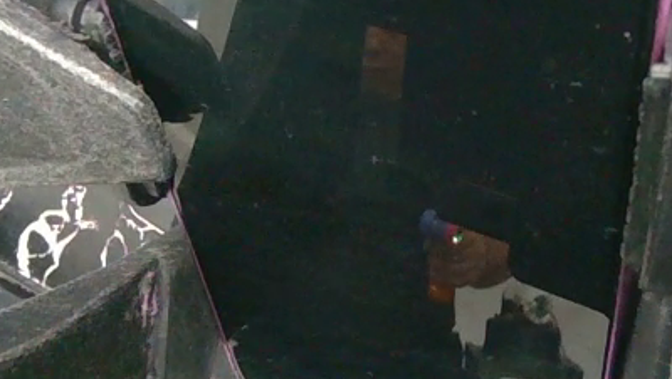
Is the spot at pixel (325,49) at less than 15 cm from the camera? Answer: yes
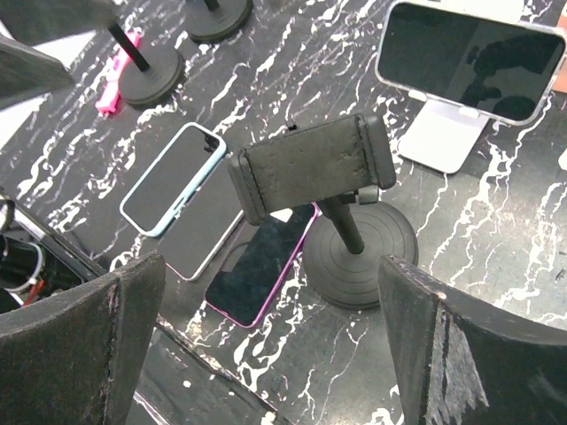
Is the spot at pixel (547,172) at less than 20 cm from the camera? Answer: no
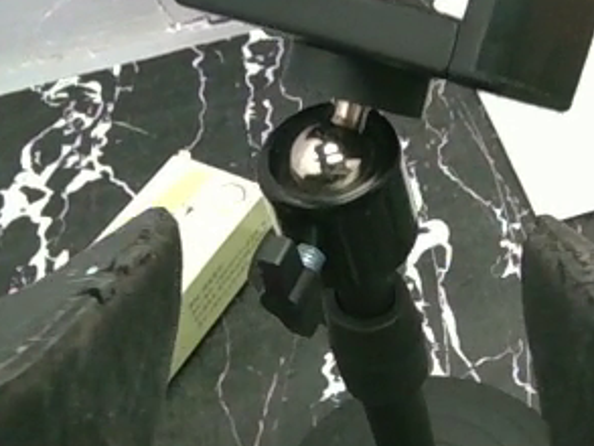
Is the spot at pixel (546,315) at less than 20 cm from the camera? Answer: yes
